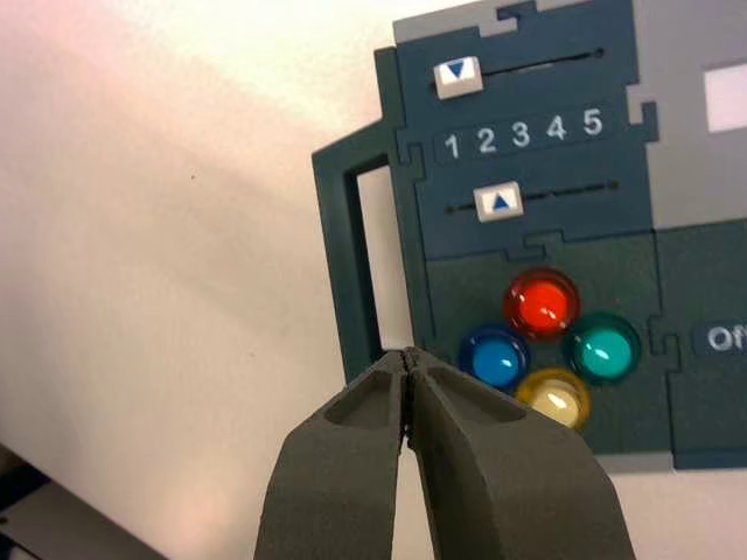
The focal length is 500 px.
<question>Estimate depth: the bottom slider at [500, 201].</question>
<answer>20.8 centimeters.</answer>
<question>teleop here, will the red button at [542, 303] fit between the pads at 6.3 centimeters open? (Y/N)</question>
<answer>Y.</answer>
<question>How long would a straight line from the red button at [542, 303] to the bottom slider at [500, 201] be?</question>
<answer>4.8 centimeters.</answer>
